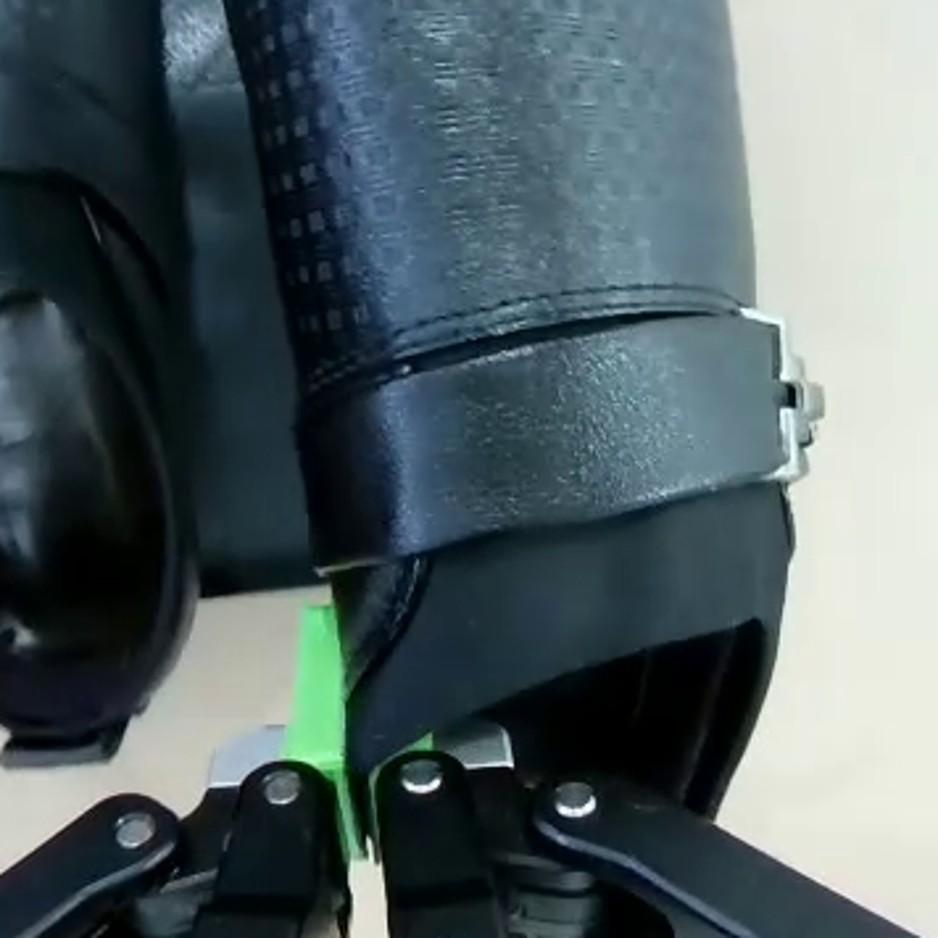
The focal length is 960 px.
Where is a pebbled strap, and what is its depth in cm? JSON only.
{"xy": [641, 414], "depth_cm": 9.8}
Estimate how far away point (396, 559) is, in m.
0.105
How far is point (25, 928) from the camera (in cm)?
8.4
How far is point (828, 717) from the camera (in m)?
0.370
